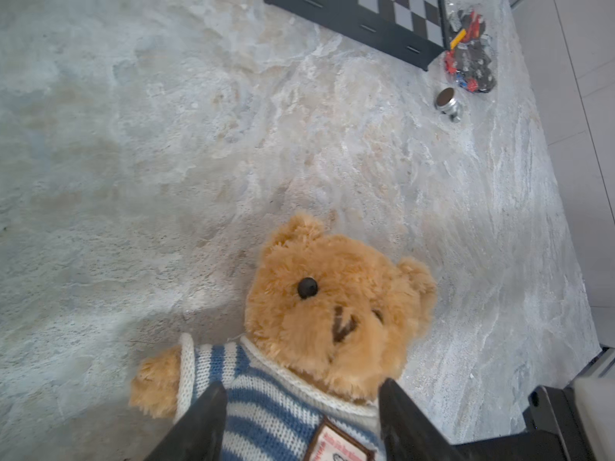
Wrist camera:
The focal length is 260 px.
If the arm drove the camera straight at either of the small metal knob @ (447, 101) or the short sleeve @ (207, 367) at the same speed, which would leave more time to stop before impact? The small metal knob.
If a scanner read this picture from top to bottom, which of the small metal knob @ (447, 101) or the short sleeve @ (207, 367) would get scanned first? The small metal knob.
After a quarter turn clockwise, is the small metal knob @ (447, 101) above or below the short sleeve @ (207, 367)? Below.
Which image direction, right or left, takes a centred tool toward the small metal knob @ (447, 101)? Right.
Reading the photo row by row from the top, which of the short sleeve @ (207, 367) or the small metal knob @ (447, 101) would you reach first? The small metal knob.
